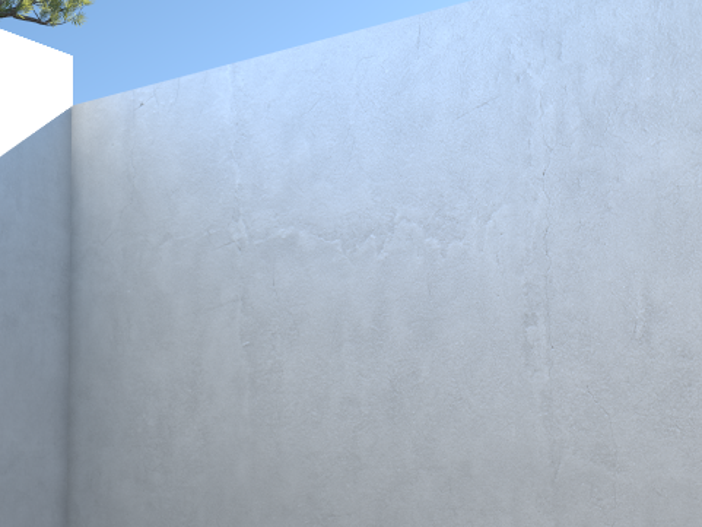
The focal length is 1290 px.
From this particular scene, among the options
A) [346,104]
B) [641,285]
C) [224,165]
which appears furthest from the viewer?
[224,165]

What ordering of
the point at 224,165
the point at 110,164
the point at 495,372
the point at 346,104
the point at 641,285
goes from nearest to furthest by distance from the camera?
the point at 641,285 < the point at 495,372 < the point at 346,104 < the point at 224,165 < the point at 110,164

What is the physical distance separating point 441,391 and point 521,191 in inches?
32.2

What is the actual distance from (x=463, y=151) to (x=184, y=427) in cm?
176

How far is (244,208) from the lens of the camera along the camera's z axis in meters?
5.66

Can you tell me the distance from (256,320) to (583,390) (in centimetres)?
157

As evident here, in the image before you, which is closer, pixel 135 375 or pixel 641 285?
pixel 641 285

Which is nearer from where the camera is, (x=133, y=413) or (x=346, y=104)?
(x=346, y=104)

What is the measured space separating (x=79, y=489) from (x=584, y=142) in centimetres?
289

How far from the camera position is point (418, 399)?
16.4 feet

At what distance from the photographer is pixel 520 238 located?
4.83 m

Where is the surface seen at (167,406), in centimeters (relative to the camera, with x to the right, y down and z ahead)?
(-82, 64, 576)

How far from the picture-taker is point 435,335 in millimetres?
4990

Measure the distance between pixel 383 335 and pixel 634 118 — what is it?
1290 mm

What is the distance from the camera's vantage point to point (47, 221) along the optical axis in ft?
20.3

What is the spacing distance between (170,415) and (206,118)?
1331 millimetres

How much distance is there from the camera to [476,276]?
4.92m

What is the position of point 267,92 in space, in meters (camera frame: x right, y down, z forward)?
(-0.36, -0.73, 5.68)

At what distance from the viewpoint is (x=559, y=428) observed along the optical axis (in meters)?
4.62

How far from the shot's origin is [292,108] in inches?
220

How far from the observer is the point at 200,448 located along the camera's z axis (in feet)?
18.4

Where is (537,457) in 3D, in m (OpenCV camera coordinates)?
(0.68, 0.71, 4.65)

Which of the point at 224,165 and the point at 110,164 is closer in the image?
the point at 224,165
